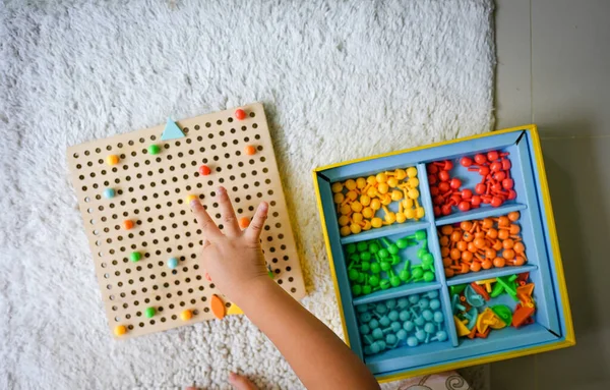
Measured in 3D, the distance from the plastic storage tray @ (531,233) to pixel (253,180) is 0.29 m.
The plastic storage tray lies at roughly 0.54 m from the camera.
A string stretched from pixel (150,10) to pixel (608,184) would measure 0.54 m.
